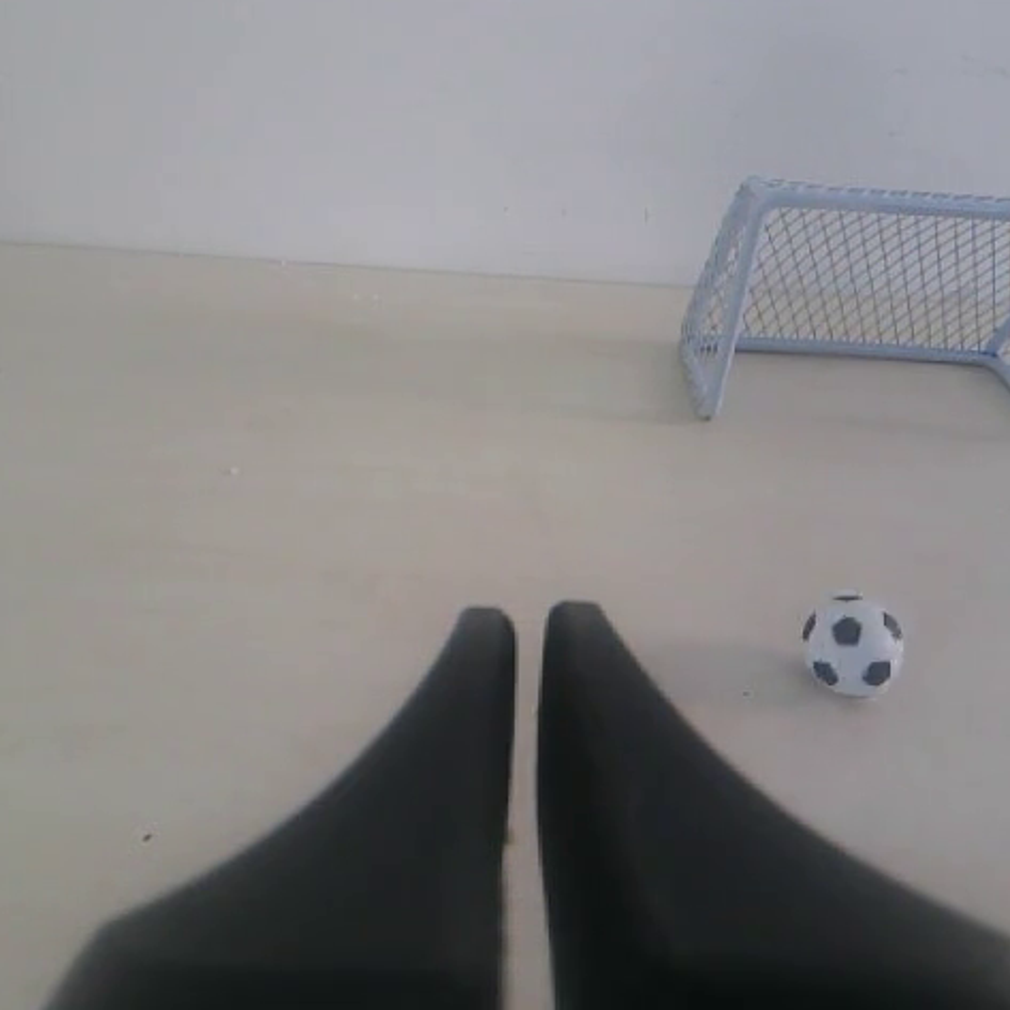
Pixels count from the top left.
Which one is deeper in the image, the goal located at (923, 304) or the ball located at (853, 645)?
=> the goal
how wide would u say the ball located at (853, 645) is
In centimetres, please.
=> 3.4 cm
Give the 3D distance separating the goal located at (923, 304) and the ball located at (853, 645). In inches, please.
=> 13.7 in
